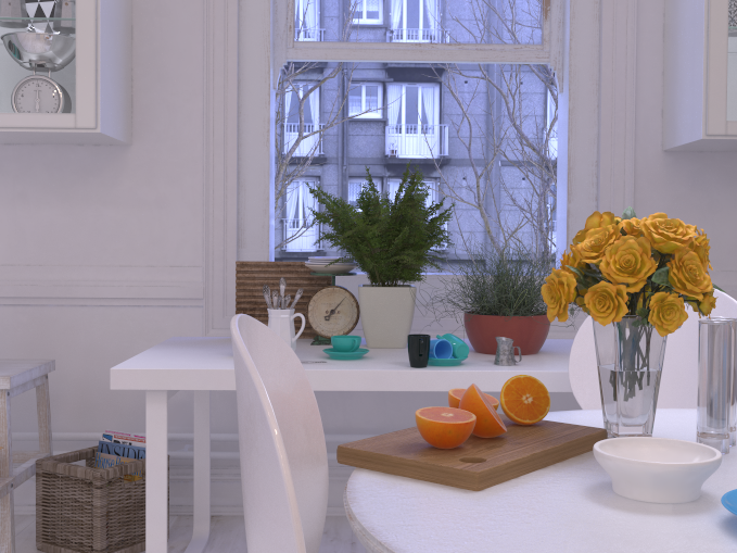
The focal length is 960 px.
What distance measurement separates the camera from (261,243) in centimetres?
330

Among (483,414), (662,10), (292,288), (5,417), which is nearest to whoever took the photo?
(483,414)

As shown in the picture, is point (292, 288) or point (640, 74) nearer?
point (292, 288)

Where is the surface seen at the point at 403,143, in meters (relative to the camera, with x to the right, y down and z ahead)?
(0.24, -0.91, 6.58)

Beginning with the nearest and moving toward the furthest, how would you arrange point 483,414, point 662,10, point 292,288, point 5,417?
point 483,414 → point 5,417 → point 292,288 → point 662,10

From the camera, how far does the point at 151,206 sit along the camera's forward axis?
3.26m

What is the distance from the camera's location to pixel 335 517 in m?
3.21

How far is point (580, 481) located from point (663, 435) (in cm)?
35

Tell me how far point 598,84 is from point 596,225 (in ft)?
6.60

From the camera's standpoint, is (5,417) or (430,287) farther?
(430,287)

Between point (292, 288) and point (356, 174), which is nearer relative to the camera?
point (292, 288)

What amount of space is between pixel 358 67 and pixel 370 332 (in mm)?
4171

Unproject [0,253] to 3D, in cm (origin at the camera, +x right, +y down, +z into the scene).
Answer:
(-124, -8, 326)

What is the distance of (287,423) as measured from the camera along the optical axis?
1.19 metres

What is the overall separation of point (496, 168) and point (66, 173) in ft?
12.7

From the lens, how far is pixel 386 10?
11.1 ft

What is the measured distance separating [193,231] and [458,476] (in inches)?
88.8

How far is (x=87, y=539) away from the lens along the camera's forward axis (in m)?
2.76

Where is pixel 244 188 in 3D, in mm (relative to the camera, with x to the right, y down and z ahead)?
(-423, -301, 3291)

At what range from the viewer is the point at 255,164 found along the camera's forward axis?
10.8 ft

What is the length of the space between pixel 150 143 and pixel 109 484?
3.77 ft

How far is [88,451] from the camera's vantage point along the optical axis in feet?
9.79

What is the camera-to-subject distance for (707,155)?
3.26m
